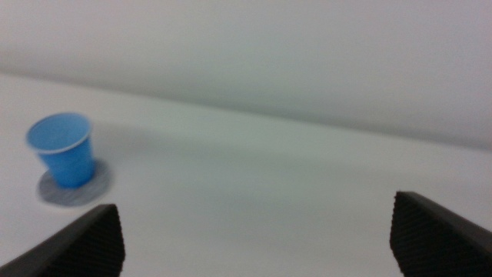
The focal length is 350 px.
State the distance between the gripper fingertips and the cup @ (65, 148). 35.5 cm
